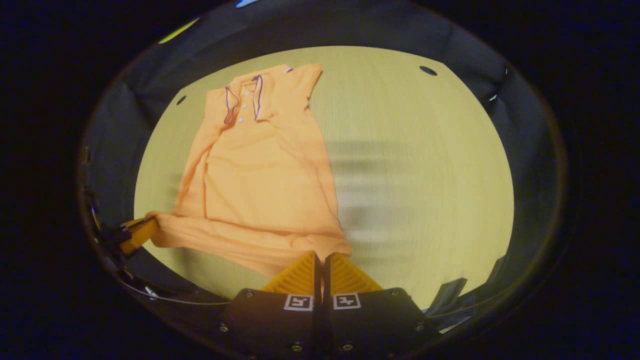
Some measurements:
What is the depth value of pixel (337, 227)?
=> 19.6 cm
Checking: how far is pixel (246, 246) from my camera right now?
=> 19.1 cm
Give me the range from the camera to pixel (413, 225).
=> 18.6 cm
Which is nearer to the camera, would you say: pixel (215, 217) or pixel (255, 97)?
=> pixel (215, 217)
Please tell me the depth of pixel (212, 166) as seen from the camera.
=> 24.1 cm
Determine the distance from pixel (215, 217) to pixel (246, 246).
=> 8.0 cm
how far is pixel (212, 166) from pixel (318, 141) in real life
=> 19.6 cm
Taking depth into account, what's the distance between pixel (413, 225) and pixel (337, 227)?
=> 10.5 cm
